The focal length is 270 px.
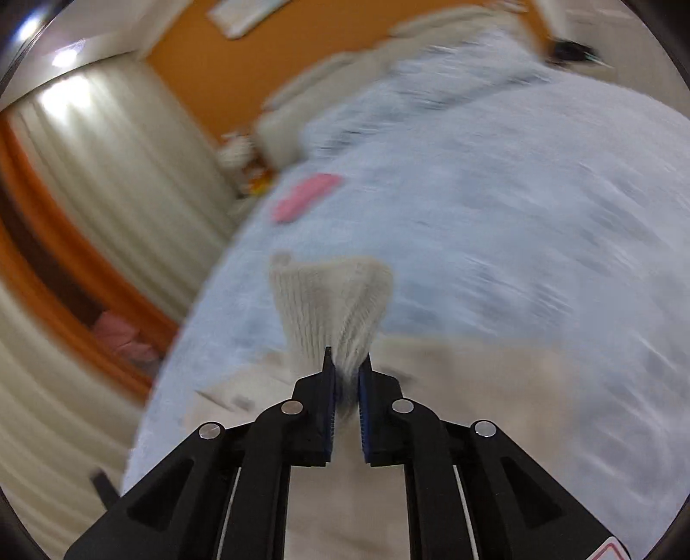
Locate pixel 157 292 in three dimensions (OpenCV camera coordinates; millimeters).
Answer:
(-1013, 9, 1178)

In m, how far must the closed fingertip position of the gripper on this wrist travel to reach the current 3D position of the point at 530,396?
0.159

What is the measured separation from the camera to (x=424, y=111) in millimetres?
861

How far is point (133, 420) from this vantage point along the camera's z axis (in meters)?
0.849

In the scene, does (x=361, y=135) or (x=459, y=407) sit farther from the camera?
(x=361, y=135)

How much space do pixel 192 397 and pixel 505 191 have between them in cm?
66.9

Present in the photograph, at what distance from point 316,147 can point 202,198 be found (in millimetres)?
983

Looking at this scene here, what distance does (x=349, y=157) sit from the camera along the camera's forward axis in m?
0.959

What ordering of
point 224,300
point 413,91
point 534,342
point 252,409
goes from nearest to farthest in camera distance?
point 534,342 → point 252,409 → point 224,300 → point 413,91

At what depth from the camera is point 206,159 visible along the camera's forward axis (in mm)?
1715

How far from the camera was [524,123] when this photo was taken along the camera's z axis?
1.465ft

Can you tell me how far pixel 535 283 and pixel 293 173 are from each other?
1.419 m

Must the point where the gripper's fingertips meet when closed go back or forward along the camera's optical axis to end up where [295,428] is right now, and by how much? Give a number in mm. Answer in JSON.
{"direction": "back", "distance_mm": 56}

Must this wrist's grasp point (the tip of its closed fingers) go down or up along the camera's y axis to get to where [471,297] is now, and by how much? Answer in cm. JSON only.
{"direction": "up", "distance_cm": 3.0}

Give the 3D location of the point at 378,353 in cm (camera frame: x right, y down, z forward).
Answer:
(3.6, 6.9, 29.1)

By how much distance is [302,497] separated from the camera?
0.681 feet

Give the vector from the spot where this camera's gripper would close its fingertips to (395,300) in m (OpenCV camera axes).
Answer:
(0.060, -0.025, 0.200)

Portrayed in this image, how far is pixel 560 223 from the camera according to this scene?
245 mm

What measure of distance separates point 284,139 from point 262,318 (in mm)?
1334

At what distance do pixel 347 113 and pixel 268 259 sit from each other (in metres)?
0.879

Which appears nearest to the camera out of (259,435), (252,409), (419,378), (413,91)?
(259,435)

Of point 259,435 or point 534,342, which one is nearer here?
point 259,435

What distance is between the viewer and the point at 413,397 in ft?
0.755

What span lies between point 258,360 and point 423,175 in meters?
0.481

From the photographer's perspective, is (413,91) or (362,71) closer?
(413,91)

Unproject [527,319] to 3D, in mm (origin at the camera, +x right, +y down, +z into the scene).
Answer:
(170, 28, 210)

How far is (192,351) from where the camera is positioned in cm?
58.7
